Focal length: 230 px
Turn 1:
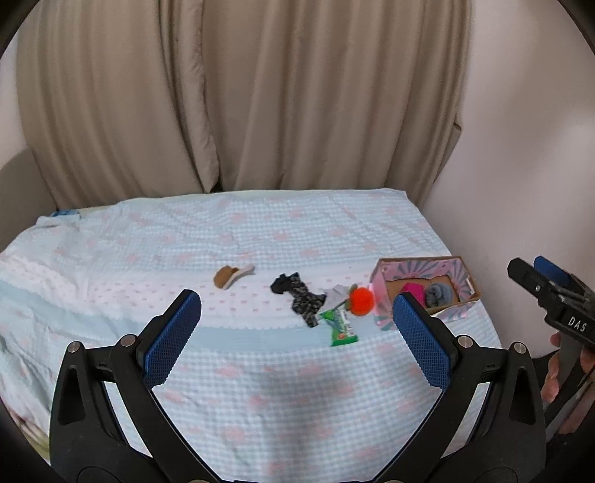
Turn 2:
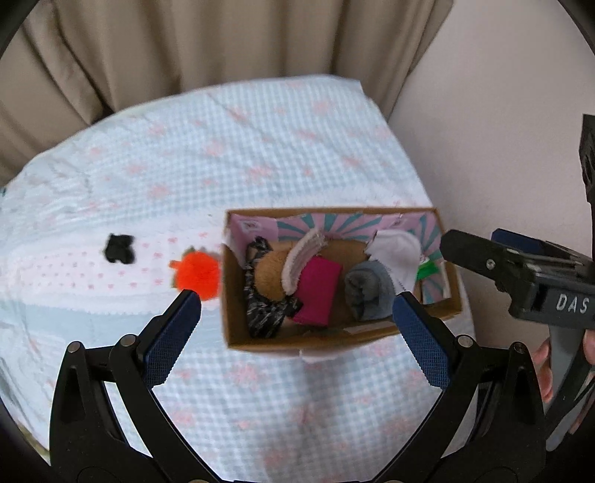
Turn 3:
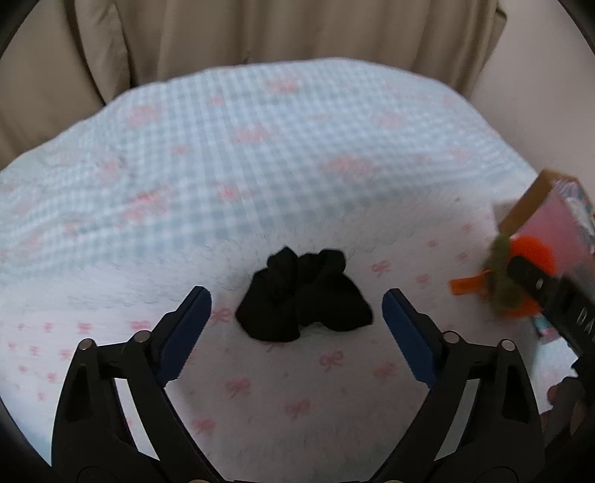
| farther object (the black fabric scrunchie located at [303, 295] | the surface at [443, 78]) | The surface at [443, 78]. |
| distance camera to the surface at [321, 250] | 0.154 m. |
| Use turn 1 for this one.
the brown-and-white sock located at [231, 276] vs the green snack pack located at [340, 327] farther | The brown-and-white sock. |
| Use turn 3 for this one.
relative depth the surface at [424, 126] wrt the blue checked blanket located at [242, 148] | 0.073 m. |
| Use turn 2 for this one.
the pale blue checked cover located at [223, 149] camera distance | 0.449 m. |
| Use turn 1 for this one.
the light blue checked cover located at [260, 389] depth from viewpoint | 0.416 m. |
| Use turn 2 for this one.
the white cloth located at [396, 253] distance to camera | 0.328 m. |
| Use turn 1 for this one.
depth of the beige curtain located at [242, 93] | 0.724 m. |
